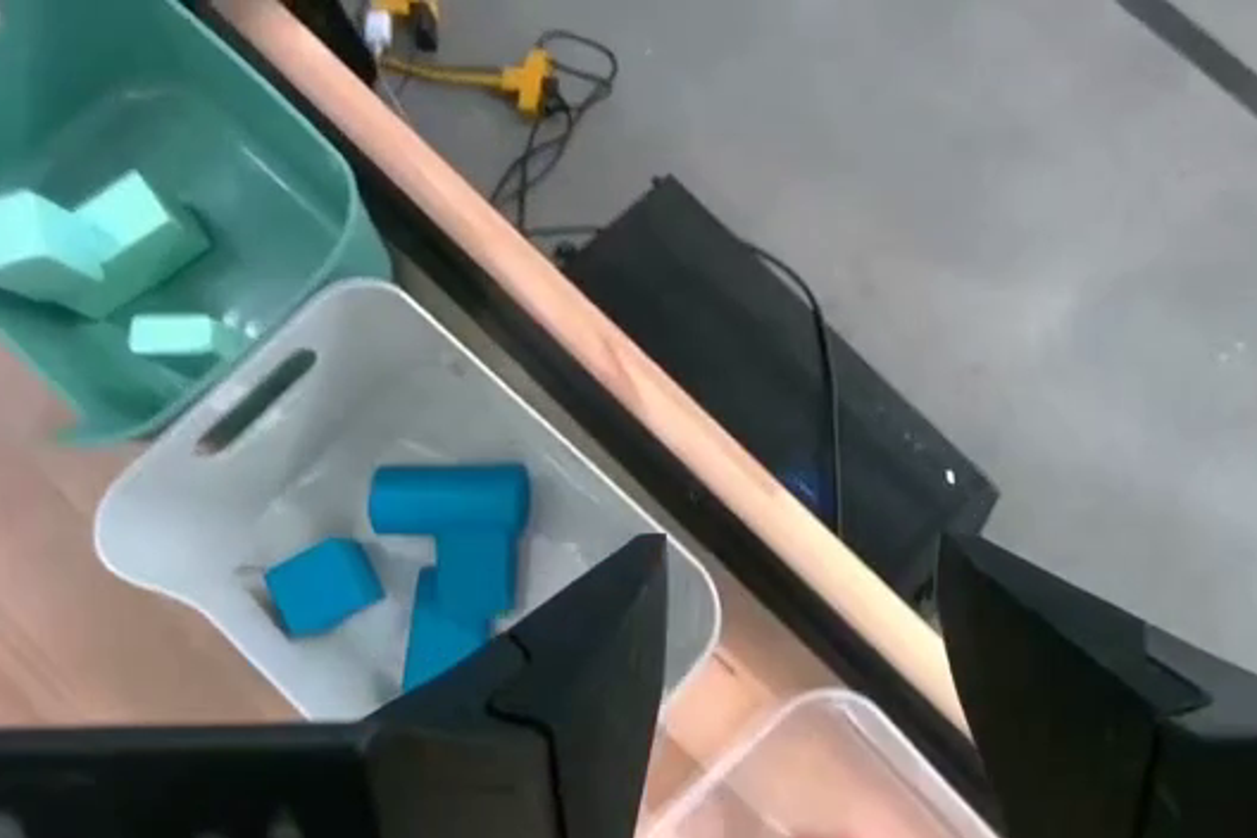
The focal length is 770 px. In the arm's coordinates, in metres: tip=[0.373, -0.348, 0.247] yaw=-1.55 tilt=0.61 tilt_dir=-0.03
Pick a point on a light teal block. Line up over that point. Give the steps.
Light teal block: pixel (34, 251)
Going straight down, the gripper lands at: (748, 606)
Offset right in the picture ~ -0.281 m
Offset up in the picture ~ 0.131 m
Picture right, in the arm's axes = (cos(yaw), sin(yaw)) = (cos(-1.55), sin(-1.55)) = (0.021, -1.000)
Picture up, in the arm's axes = (-sin(yaw), cos(yaw)) = (1.000, 0.021)
Move = offset right * picture right + offset up * picture up = -0.281 * (0.021, -1.000) + 0.131 * (1.000, 0.021) = (0.125, 0.284) m
Goal = tip + move = (0.373, -0.348) + (0.125, 0.284) = (0.498, -0.064) m
Distance to move = sqrt(0.125**2 + 0.284**2) = 0.310 m
Lined up to begin with (within 0.02 m)? 0.310 >= 0.02, so no
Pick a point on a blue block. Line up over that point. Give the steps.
Blue block: pixel (324, 584)
Going straight down, the gripper lands at: (748, 606)
Offset right in the picture ~ -0.172 m
Offset up in the picture ~ 0.007 m
Picture right, in the arm's axes = (cos(yaw), sin(yaw)) = (cos(-1.55), sin(-1.55)) = (0.021, -1.000)
Picture up, in the arm's axes = (-sin(yaw), cos(yaw)) = (1.000, 0.021)
Move = offset right * picture right + offset up * picture up = -0.172 * (0.021, -1.000) + 0.007 * (1.000, 0.021) = (0.003, 0.172) m
Goal = tip + move = (0.373, -0.348) + (0.003, 0.172) = (0.376, -0.176) m
Distance to move = sqrt(0.003**2 + 0.172**2) = 0.172 m
Lined up to begin with (within 0.02 m)? 0.172 >= 0.02, so no
